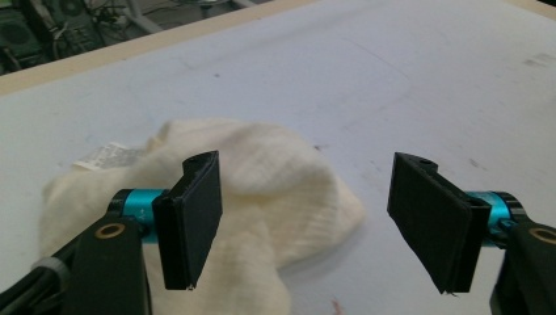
depth reading for the cloth near (x=262, y=177) (centimetres) = 17.9
distance camera to point (x=223, y=251) (centimetres) = 18.1
point (x=476, y=189) vs point (x=182, y=243) nearer camera = point (x=182, y=243)
